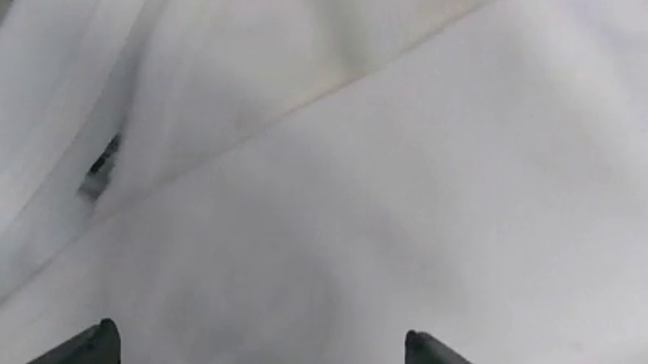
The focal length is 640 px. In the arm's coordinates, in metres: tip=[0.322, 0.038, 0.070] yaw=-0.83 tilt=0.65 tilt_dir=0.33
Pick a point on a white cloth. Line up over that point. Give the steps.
White cloth: pixel (390, 136)
Where the gripper would land: (213, 269)
Gap right in the image ≈ 0.057 m
Gap up in the image ≈ 0.041 m
Image right, in the arm's axes = (cos(yaw), sin(yaw)) = (cos(-0.83), sin(-0.83)) = (0.675, -0.738)
Image up, in the arm's axes = (-sin(yaw), cos(yaw)) = (0.738, 0.675)
Move = gap right × image right + gap up × image up = 0.057 × (0.675, -0.738) + 0.041 × (0.738, 0.675) = (0.069, -0.014) m
Goal = tip + move = (0.322, 0.038) + (0.069, -0.014) = (0.391, 0.024) m
Length of the move = √(0.069² + (-0.014)²) = 0.070 m
Lined up already (within 0.02 m)? 0.070 ≥ 0.02, so no
